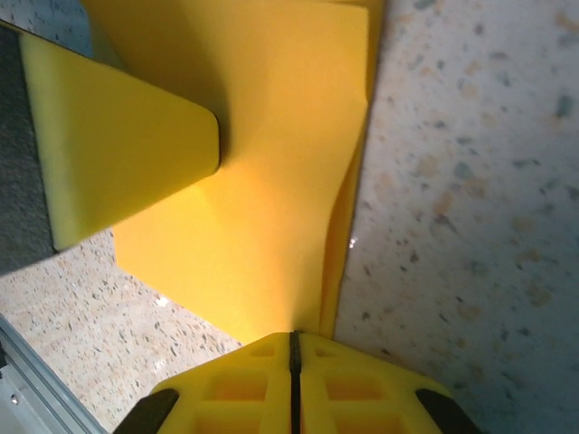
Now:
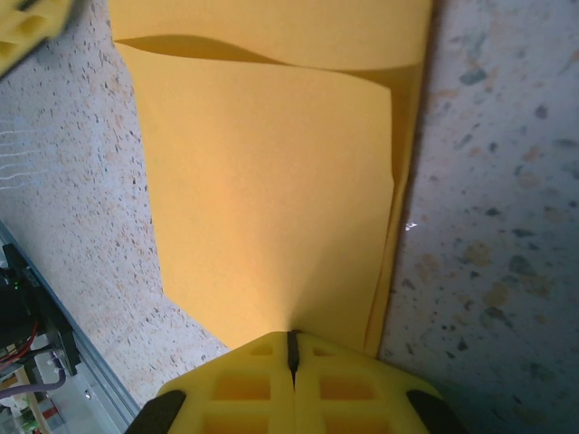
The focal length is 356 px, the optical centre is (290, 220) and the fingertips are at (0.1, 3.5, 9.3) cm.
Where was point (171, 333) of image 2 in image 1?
[121, 305]
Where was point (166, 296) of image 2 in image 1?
[117, 264]
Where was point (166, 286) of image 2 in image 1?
[119, 252]
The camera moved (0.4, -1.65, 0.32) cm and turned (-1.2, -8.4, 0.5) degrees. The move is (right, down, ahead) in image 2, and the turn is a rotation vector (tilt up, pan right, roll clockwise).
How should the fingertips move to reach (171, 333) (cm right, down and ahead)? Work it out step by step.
In image 1: (121, 305)
Lens distortion: small
With the camera's turn undone = (121, 305) rotated by (1.2, 8.4, -0.5) degrees = (182, 294)
Disparity in y = 294 − 333 = -39 px
Pixels from centre = 294 − 220 = 74 px
Depth = (focal length × move down − pixels from centre × move ahead) ÷ disparity = (356 × (-1.65) − 74 × 0.32) ÷ (-39) = (-587.4 − 23.68) ÷ (-39) = -611.08 ÷ (-39) = 15.7 cm
Right of the camera = (x − centre x) × depth ÷ focal length = (171 − 290) × 15.7 ÷ 356 = -5.2 cm
Down from the camera = (y − centre y) × depth ÷ focal length = (333 − 220) × 15.7 ÷ 356 = 5.0 cm
Offset = (right, down, depth) − fingertips = (-5.2, 5.0, 15.7) − (0.1, 3.5, 9.3) = (-5.3, 1.5, 6.4) cm
Between the fingers? no
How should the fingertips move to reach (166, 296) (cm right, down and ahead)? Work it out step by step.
In image 1: (117, 264)
Lens distortion: small
With the camera's turn undone = (117, 264) rotated by (1.2, 8.4, -0.5) degrees = (178, 255)
Disparity in y = 255 − 296 = -41 px
Pixels from centre = 255 − 220 = 35 px
Depth = (focal length × move down − pixels from centre × move ahead) ÷ disparity = (356 × (-1.65) − 35 × 0.32) ÷ (-41) = (-587.4 − 11.2) ÷ (-41) = -598.6 ÷ (-41) = 14.6 cm
Right of the camera = (x − centre x) × depth ÷ focal length = (166 − 290) × 14.6 ÷ 356 = -5.1 cm
Down from the camera = (y − centre y) × depth ÷ focal length = (296 − 220) × 14.6 ÷ 356 = 3.1 cm
Offset = (right, down, depth) − fingertips = (-5.1, 3.1, 14.6) − (0.1, 3.5, 9.3) = (-5.2, -0.4, 5.3) cm
Between the fingers? no
